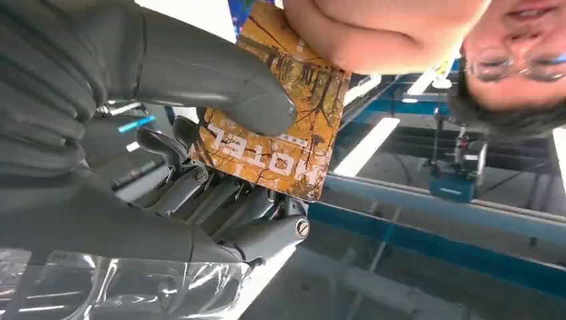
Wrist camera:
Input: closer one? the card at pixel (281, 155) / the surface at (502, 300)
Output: In the depth comparison of the card at pixel (281, 155) and the surface at (502, 300), the closer one is the card at pixel (281, 155).
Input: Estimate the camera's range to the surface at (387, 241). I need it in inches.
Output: From the viewpoint of this photo, the surface at (387, 241) is 82.7 in away.
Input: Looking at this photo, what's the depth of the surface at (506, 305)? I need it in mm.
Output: The range from the camera to the surface at (506, 305) is 1632 mm.
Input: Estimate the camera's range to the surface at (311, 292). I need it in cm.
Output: In this image, the depth of the surface at (311, 292) is roughly 190.9 cm.
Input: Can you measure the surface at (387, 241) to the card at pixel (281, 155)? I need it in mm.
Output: The Euclidean distance from the surface at (387, 241) to the card at pixel (281, 155) measures 2194 mm.
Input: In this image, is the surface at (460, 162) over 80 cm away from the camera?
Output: Yes.
